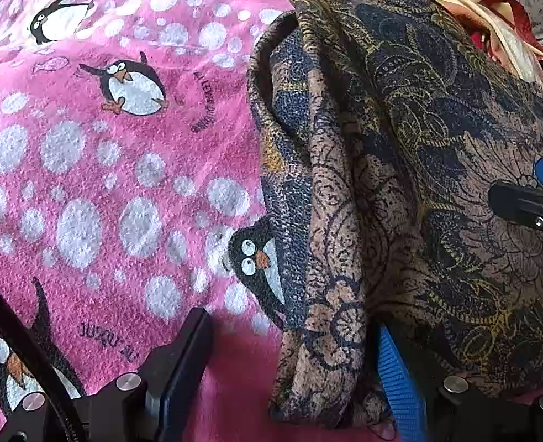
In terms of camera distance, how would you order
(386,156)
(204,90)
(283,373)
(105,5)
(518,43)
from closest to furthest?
1. (283,373)
2. (386,156)
3. (204,90)
4. (105,5)
5. (518,43)

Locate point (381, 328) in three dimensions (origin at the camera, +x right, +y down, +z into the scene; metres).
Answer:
(0.035, 0.034, 0.101)

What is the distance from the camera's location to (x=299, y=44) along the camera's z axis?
0.144 metres

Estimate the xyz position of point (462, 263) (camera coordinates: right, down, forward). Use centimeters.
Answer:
(9.4, 2.0, 15.0)

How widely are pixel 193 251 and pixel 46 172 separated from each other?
67 mm

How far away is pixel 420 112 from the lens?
180mm

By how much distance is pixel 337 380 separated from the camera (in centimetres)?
9.5

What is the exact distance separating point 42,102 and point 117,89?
0.037m

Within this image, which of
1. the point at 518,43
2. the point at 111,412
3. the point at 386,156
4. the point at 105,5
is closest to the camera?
the point at 111,412

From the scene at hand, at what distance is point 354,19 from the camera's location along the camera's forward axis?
181 mm

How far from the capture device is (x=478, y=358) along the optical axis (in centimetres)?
12.6

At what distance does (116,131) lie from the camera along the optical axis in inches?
5.19

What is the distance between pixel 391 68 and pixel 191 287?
0.533 feet

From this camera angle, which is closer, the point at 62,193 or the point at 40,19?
the point at 62,193

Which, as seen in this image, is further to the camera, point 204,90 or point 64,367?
point 204,90

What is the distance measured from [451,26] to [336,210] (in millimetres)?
213

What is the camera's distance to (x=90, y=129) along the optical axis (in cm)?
12.6

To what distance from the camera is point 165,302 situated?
0.114 meters

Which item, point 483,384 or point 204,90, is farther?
point 204,90

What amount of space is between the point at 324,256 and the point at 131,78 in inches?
5.09

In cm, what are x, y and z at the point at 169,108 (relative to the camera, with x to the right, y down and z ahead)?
(-4.8, -5.3, 15.0)

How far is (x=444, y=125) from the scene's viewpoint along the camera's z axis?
186 millimetres

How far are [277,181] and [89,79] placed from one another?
0.107 m
